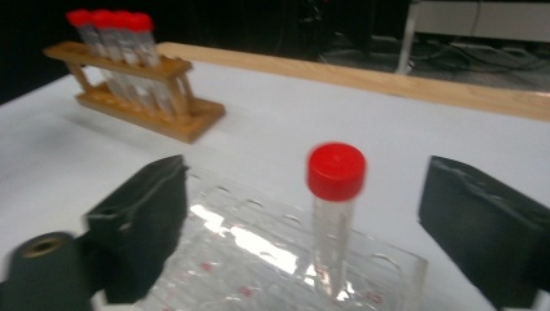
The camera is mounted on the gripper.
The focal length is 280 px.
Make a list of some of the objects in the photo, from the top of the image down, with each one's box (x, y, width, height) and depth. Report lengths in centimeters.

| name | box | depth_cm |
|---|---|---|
| red-capped test tube | [66, 9, 36, 47] | 29.6 |
| red-capped test tube | [92, 9, 31, 53] | 28.7 |
| red-capped test tube | [113, 10, 44, 105] | 32.7 |
| red-capped test tube | [127, 13, 48, 105] | 26.5 |
| wooden test tube rack | [44, 41, 182, 102] | 34.0 |
| red-capped test tube | [307, 143, 60, 156] | 9.3 |

